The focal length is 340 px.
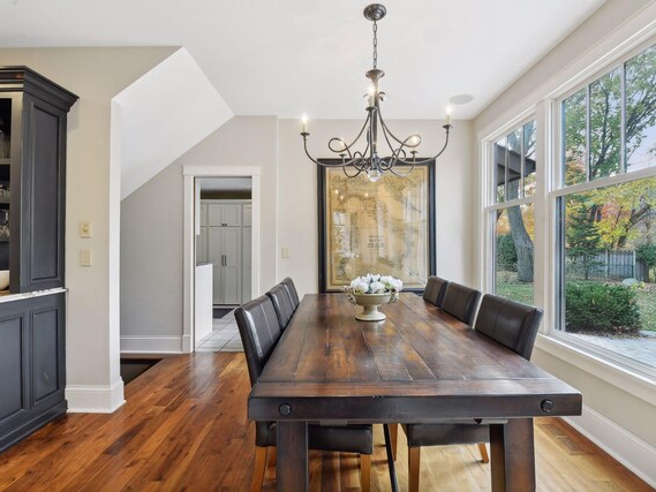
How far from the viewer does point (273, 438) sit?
1433 mm

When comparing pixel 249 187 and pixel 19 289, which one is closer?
pixel 19 289

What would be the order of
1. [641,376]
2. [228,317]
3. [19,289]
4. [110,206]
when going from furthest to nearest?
[228,317] > [110,206] > [19,289] > [641,376]

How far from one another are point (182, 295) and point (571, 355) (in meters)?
3.49

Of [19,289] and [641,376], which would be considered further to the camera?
[19,289]

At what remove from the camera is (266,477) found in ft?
5.88

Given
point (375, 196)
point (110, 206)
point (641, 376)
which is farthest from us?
point (375, 196)

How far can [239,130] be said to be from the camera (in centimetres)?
372

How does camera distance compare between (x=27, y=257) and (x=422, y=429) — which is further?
(x=27, y=257)

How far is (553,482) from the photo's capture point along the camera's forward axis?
1694 mm

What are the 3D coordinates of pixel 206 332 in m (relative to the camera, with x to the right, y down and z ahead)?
(-1.52, 1.09, 4.35)

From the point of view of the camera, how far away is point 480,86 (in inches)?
120

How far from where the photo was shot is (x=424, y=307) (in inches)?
95.5

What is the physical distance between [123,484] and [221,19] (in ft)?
8.78

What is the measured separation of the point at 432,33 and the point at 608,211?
5.20ft

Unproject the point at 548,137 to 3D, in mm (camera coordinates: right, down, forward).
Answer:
(1659, -815, 2547)

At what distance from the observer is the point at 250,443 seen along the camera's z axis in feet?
6.80

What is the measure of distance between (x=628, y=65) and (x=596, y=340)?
1652 millimetres

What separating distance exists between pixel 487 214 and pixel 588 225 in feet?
4.55

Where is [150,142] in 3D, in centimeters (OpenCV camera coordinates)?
(-166, -97, 325)

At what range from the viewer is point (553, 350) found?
2.44 meters

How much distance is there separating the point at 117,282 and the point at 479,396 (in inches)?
101

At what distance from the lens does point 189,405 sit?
2576mm
